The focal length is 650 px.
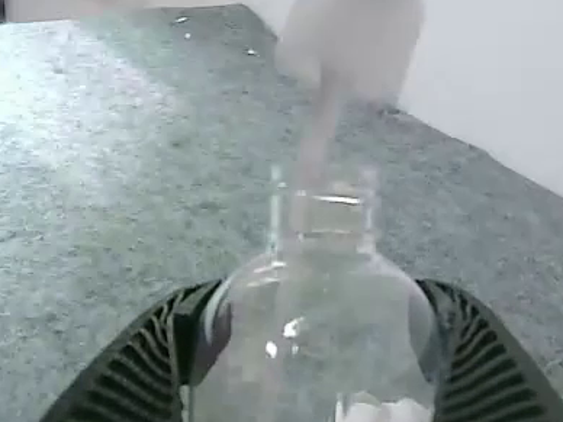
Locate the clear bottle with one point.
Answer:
[314,379]

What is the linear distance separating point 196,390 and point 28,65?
0.505m

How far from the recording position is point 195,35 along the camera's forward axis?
2.183ft

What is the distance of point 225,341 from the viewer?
10.9cm

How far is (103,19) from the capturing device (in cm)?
66.4

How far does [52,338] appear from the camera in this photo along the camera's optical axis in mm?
313

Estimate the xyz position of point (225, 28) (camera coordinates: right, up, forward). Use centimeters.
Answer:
(-6.0, 19.5, 69.7)

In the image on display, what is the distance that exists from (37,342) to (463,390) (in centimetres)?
25.7

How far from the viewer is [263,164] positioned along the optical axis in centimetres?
46.9

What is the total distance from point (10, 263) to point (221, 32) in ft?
1.309

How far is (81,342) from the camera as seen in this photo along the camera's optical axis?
31.2 centimetres

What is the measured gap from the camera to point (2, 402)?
28.2 cm

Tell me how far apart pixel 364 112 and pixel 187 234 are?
0.809 feet

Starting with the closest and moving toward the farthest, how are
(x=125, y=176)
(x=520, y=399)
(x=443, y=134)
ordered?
(x=520, y=399) < (x=125, y=176) < (x=443, y=134)

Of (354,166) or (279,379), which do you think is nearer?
(279,379)

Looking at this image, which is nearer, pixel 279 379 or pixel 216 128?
pixel 279 379

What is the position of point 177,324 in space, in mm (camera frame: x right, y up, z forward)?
(-17, -18, 111)

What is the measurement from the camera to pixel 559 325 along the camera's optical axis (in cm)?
37.2
